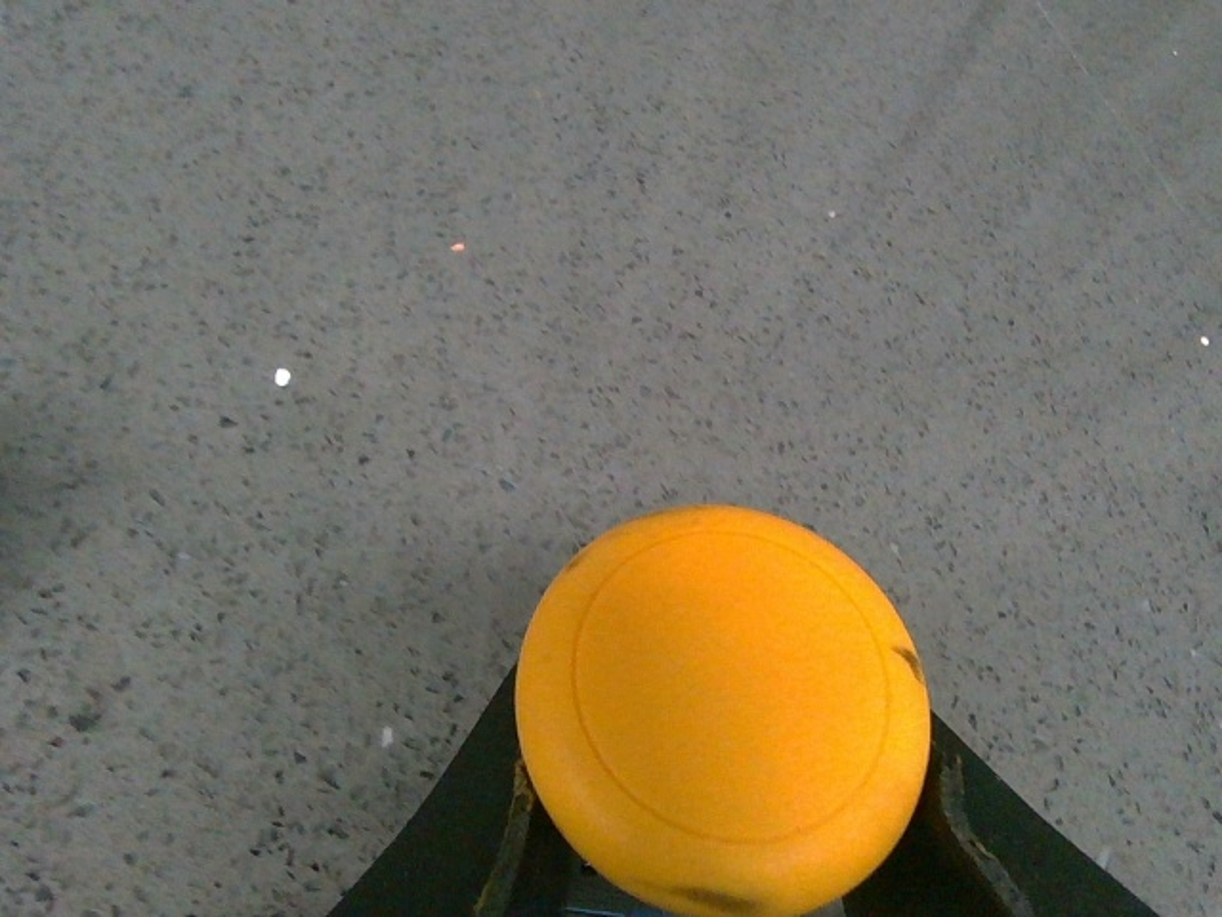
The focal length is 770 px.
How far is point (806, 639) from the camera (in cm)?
7.0
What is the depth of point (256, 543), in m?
0.157
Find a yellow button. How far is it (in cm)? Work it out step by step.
Position in the image: (724, 709)
Opposite edges: (516, 710), (928, 710)
Size in pixels = 928 - 516 = 412 px
Physical size: about 3.8 cm
Distance from the camera = focal length * physical size / size in pixels = 770 * 3.8 / 412 = 7.1 cm
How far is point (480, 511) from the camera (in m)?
0.171
